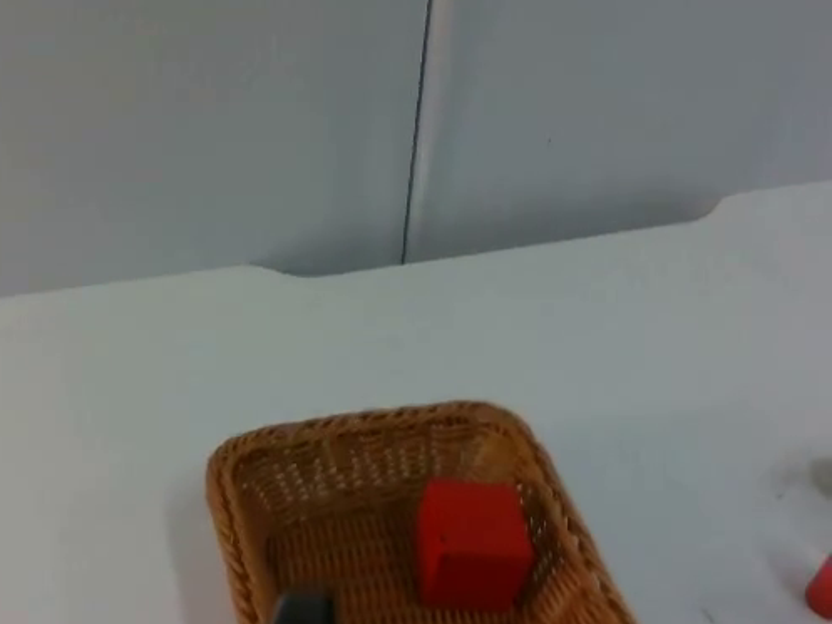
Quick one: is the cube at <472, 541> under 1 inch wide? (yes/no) No.
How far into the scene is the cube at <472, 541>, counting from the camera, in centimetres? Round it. Roughly 53 centimetres.
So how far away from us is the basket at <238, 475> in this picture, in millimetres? Roughly 565 millimetres.
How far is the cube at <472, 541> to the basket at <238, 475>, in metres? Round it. Roughly 0.13 metres.
